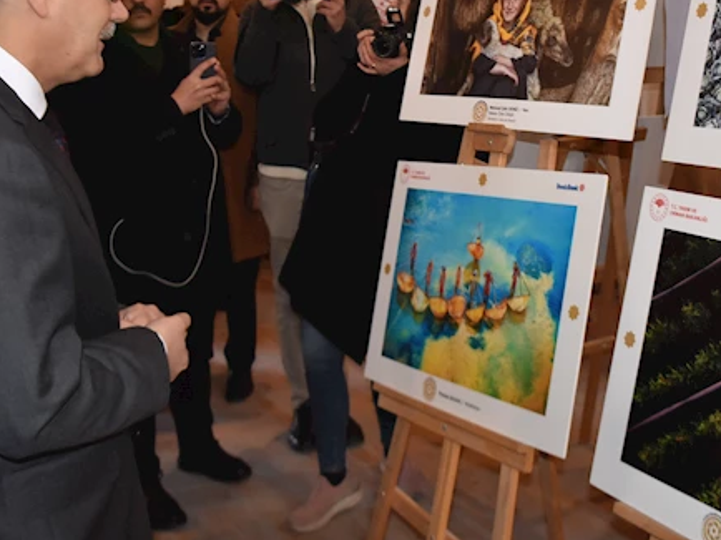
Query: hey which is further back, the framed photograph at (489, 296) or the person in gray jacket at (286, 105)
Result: The more distant is the person in gray jacket.
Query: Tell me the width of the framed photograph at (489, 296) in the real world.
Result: About 0.57 m.
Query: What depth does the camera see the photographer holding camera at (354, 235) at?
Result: Roughly 3.04 m from the viewpoint.
